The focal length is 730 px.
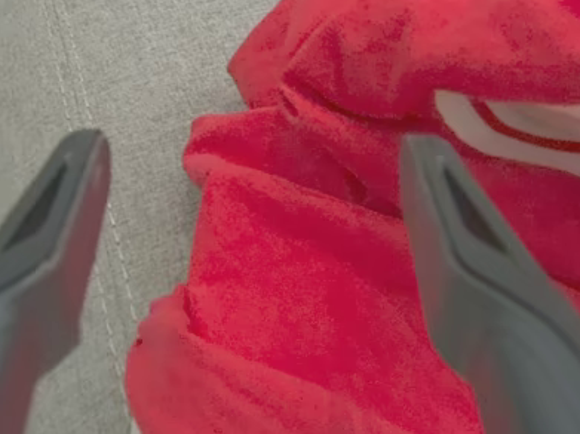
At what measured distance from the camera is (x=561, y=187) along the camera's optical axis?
0.477ft

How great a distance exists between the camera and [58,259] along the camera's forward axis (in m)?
0.088

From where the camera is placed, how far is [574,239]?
0.151m

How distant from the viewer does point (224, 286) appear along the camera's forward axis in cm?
16.7

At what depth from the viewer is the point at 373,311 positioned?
0.165m

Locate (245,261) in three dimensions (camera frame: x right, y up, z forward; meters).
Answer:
(-0.010, -0.010, 0.170)

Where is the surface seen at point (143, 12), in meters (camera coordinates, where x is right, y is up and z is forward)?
(-0.058, 0.080, 0.277)

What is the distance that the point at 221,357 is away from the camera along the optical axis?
0.154 metres

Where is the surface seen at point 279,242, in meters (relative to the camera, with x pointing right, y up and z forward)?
(-0.003, -0.006, 0.173)

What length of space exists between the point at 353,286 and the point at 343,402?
0.089ft

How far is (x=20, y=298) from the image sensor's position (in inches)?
3.25

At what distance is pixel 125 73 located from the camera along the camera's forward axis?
10.30 inches

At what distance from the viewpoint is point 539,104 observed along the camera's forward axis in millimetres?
118
